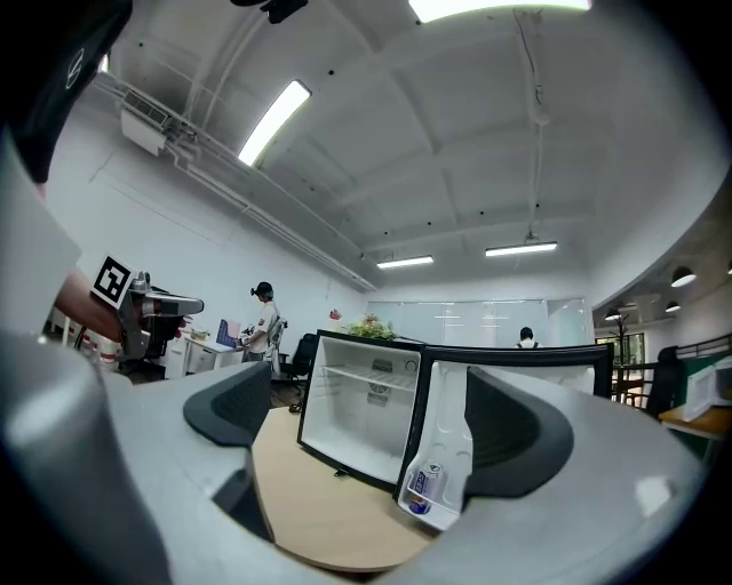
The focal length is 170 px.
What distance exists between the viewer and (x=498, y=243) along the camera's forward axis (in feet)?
11.541

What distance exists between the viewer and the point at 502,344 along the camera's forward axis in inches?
126.30

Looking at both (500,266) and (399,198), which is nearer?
(399,198)

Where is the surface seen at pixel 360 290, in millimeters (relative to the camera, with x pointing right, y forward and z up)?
(-162, 5486, -74)

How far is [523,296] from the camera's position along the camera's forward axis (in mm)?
3247

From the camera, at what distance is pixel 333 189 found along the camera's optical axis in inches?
125.55

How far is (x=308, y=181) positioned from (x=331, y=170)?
563 mm

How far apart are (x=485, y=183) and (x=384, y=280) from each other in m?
3.698

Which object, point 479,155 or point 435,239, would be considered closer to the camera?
point 479,155

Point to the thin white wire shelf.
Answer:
(373,376)

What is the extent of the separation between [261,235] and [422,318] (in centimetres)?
421.9

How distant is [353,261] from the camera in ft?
15.581

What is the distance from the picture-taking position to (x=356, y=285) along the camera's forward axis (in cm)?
532.1

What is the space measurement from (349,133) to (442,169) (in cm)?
157.9

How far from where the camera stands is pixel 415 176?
8.640 feet

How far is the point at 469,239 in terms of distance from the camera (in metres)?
3.644

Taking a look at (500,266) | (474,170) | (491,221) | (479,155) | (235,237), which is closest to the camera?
(479,155)

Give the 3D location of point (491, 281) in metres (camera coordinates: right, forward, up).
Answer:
(3.139, 3.785, 0.171)
